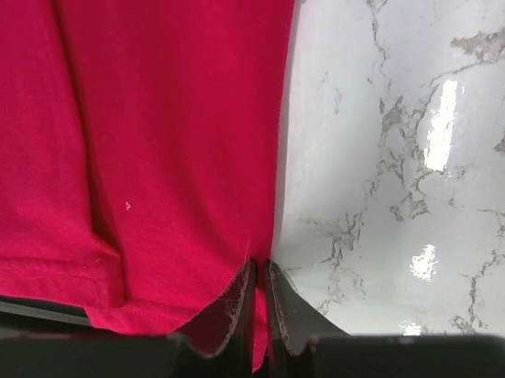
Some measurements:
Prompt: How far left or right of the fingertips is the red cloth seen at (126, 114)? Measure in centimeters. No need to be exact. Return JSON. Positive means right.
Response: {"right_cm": -5}

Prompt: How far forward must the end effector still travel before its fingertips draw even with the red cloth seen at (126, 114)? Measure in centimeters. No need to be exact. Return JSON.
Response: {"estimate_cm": 4}

